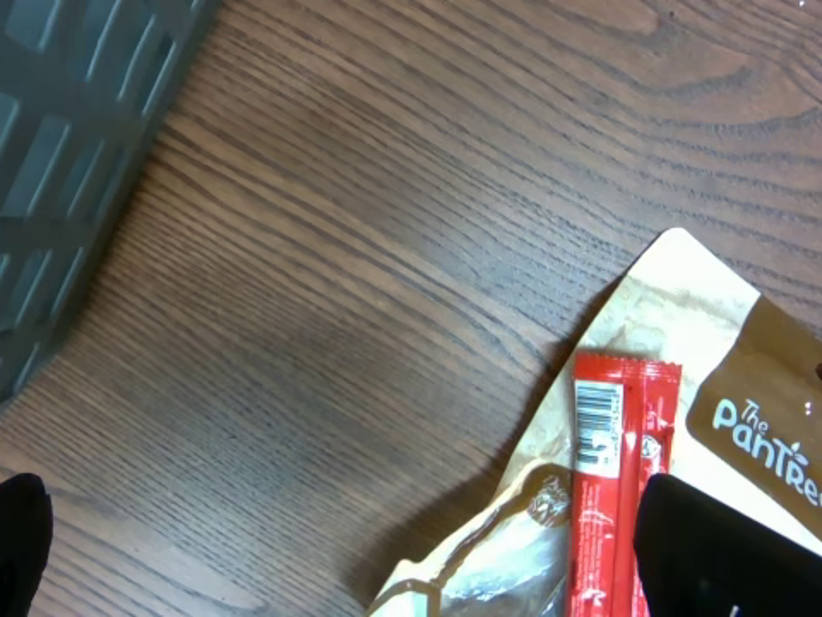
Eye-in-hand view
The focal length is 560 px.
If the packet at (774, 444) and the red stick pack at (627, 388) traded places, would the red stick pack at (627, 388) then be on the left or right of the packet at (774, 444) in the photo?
right

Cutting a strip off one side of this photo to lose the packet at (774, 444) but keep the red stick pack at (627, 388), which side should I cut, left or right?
right

